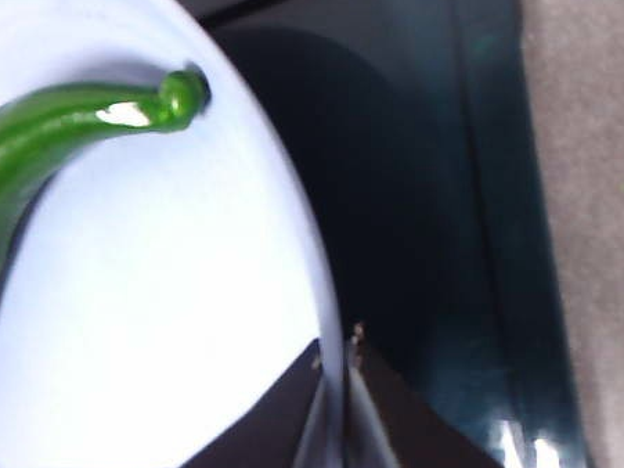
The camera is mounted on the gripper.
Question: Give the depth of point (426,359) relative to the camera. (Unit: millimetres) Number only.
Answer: 152

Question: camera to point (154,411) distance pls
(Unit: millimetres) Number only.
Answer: 183

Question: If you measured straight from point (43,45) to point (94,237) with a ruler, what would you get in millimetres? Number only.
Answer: 54

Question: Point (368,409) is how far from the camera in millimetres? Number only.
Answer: 99

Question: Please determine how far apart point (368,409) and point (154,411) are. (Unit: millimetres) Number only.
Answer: 103

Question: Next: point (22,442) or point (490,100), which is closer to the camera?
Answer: point (490,100)

